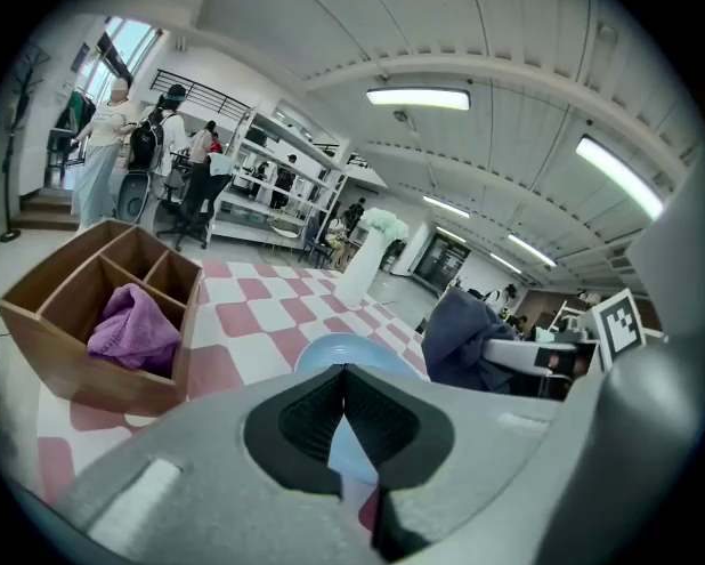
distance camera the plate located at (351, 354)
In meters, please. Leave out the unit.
0.31
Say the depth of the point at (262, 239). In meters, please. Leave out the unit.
2.59
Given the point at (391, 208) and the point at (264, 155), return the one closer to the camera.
point at (264, 155)
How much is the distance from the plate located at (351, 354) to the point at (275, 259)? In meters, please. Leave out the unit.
2.54
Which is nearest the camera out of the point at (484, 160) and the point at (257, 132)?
point at (257, 132)
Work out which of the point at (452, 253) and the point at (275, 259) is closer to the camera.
point at (275, 259)
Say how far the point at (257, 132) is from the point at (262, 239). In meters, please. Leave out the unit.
1.59
